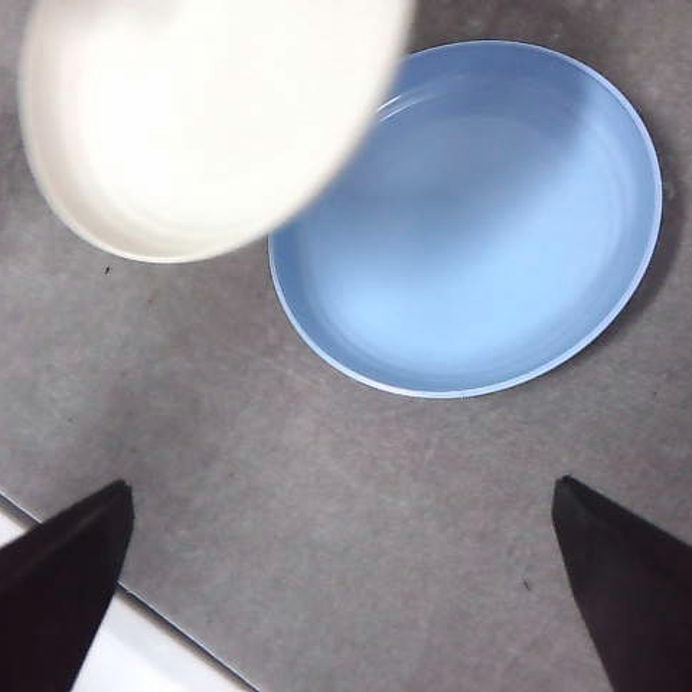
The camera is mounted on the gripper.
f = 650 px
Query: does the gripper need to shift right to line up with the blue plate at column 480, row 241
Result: Yep.
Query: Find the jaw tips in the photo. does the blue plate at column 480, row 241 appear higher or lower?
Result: Higher.
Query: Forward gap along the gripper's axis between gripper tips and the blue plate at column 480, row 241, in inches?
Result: Roughly 9.4 in.
